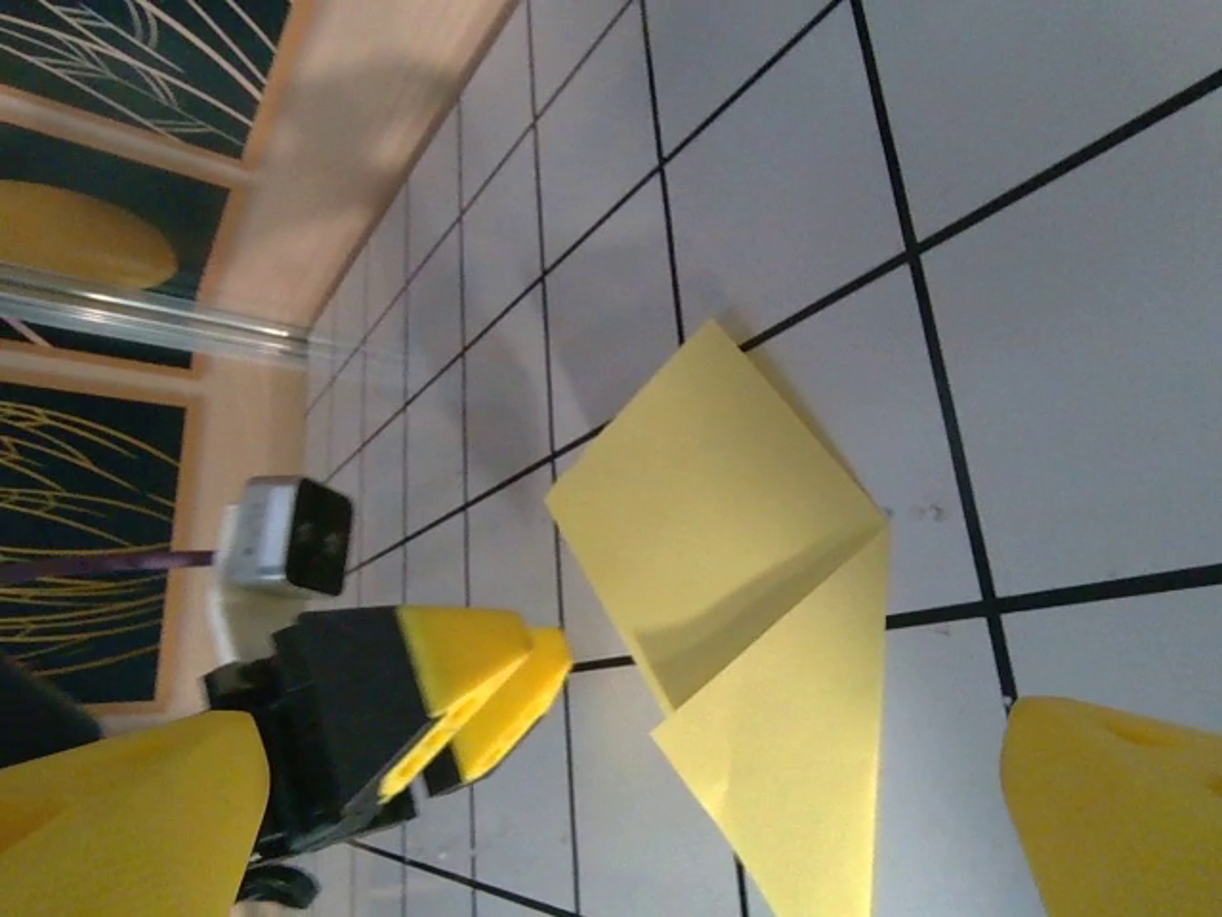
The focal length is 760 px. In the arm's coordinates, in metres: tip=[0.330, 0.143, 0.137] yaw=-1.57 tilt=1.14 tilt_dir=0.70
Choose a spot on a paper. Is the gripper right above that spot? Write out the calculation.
Paper: at (745, 574)
Going straight down, the gripper lands at: (1100, 716)
Gap right in the picture: about -0.101 m
Gap up in the picture: about 0.045 m
Picture right, in the arm's axes = (cos(yaw), sin(yaw)) = (cos(-1.57), sin(-1.57)) = (0.001, -1.000)
Picture up, in the arm's axes = (-sin(yaw), cos(yaw)) = (1.000, 0.001)
Move = gap right * picture right + gap up * picture up = -0.101 * (0.001, -1.000) + 0.045 * (1.000, 0.001) = (0.045, 0.101) m
New position = tip + move = (0.330, 0.143) + (0.045, 0.101) = (0.375, 0.244) m
Length of the move = sqrt(0.045^2 + 0.101^2) = 0.111 m
Lined up (within 0.02 m)? 0.111 >= 0.02, so no
